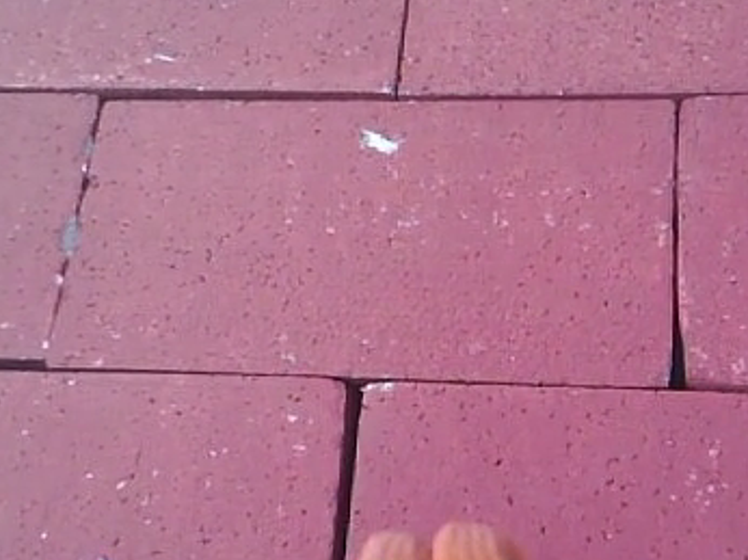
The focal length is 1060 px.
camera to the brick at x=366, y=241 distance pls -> 0.414 m or so.
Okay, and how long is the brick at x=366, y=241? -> Around 0.233 m long.
